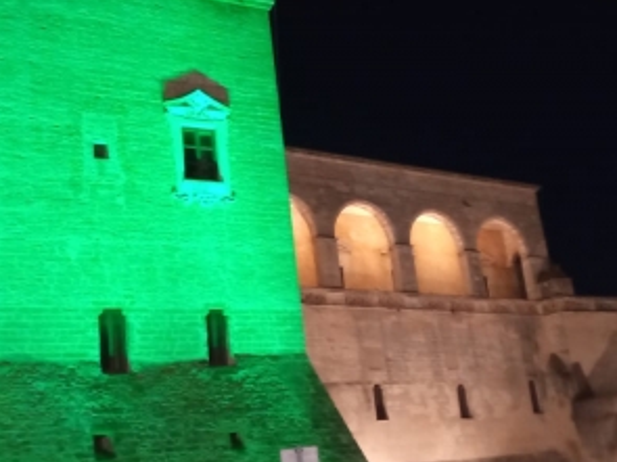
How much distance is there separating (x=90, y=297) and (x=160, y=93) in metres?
4.33

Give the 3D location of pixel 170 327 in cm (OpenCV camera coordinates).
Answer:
(-244, 170, 1686)

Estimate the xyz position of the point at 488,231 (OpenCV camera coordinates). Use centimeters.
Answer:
(589, -1, 3147)

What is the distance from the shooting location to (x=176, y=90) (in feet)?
60.2

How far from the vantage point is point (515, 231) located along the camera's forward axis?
30.2m

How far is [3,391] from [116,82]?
20.3 feet

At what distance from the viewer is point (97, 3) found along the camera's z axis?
18.2m

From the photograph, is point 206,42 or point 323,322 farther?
point 323,322

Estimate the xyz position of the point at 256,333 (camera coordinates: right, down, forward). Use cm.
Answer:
(-97, 189, 1771)

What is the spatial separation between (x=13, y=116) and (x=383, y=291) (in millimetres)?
11564

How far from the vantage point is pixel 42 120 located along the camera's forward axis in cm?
1692

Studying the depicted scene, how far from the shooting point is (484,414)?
25.9 m

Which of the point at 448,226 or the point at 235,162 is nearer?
the point at 235,162

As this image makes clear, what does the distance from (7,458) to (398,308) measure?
12.9 meters

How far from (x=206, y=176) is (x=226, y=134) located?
41.2 inches

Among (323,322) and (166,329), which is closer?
(166,329)

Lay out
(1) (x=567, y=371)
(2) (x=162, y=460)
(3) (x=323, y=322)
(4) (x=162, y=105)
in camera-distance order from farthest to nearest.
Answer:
(1) (x=567, y=371)
(3) (x=323, y=322)
(4) (x=162, y=105)
(2) (x=162, y=460)

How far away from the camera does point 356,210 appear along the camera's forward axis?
2729 cm

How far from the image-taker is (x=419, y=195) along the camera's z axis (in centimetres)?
2803

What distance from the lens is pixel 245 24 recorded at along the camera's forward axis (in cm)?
1978

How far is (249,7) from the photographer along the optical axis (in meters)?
19.9

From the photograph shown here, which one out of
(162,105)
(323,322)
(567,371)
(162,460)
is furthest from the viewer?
(567,371)

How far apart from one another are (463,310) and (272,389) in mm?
10681
